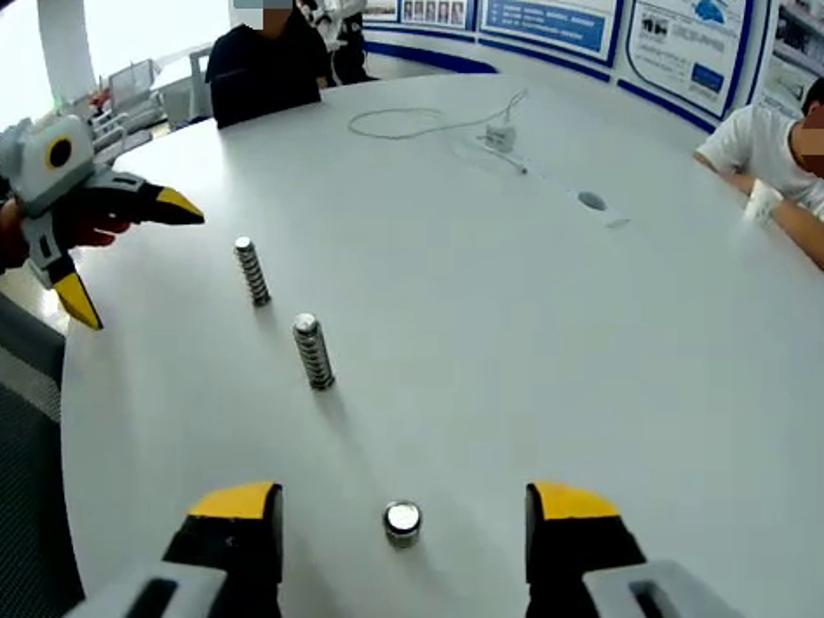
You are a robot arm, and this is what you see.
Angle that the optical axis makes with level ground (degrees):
47 deg
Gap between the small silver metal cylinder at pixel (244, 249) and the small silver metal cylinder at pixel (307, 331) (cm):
8.1 cm
